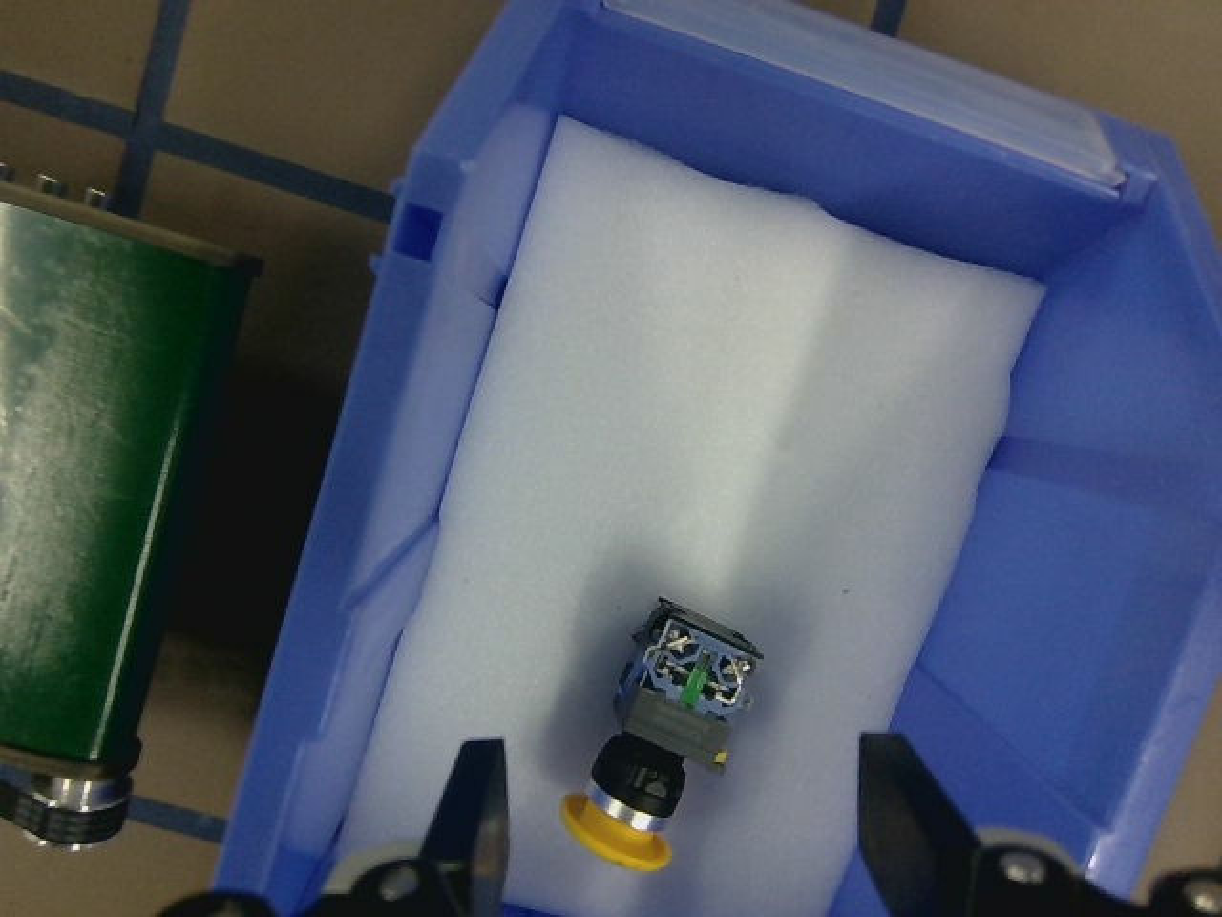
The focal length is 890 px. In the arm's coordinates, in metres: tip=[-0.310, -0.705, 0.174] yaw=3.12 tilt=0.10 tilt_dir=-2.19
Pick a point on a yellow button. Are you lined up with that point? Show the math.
Yellow button: at (678, 736)
Spot straight below the gripper: (627, 615)
Error right in the image ≈ 0.014 m
Error up in the image ≈ -0.032 m
Image right, in the arm's axes = (cos(yaw), sin(yaw)) = (cos(3.12), sin(3.12)) = (-1.000, 0.022)
Image up, in the arm's axes = (-sin(yaw), cos(yaw)) = (-0.022, -1.000)
Move = error right · image right + error up · image up = 0.014 · (-1.000, 0.022) + (-0.032) · (-0.022, -1.000) = (-0.013, 0.032) m
Target = tip + move = (-0.310, -0.705) + (-0.013, 0.032) = (-0.323, -0.673) m
Distance to move = √((-0.013)² + 0.032²) = 0.035 m
Lined up (within 0.02 m)? 0.035 ≥ 0.02, so no
